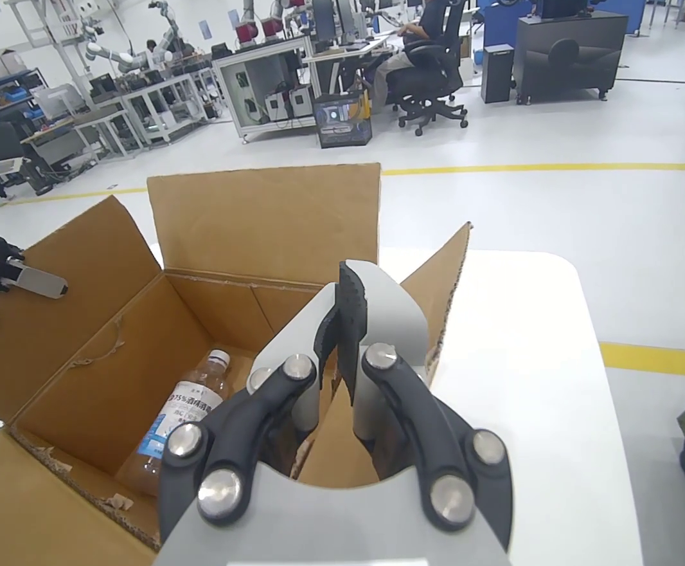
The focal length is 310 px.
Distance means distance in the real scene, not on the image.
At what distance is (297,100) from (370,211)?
3367mm

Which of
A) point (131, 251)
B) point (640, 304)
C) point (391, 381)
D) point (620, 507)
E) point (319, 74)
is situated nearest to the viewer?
point (391, 381)

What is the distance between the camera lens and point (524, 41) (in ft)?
8.47

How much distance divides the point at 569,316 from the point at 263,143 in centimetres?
354.9

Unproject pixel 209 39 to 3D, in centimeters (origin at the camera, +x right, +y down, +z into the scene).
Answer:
(-206.4, -375.3, 457.9)

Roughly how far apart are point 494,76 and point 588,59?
79.0 cm

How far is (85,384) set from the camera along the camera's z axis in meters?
0.31

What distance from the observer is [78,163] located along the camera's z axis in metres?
4.25

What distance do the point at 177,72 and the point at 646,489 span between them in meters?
5.96

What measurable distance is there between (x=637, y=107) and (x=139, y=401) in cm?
364.8

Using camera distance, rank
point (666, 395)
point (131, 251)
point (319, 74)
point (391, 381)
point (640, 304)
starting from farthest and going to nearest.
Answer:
point (319, 74)
point (640, 304)
point (666, 395)
point (131, 251)
point (391, 381)

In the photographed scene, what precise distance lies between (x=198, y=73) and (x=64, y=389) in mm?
5449

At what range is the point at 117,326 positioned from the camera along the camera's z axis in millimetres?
339

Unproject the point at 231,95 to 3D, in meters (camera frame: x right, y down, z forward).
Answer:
(-1.219, -2.020, 3.269)

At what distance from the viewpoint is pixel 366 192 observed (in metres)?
0.28

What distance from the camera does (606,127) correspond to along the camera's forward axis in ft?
7.04

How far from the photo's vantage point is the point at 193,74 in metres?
4.33

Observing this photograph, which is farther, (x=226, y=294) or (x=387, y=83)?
(x=387, y=83)

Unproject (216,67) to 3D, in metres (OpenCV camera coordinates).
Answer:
(-1.326, -2.234, 3.120)

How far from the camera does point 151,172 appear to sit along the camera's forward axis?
346.7cm

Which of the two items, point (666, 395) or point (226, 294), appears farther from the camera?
point (666, 395)

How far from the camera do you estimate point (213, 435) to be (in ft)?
0.23
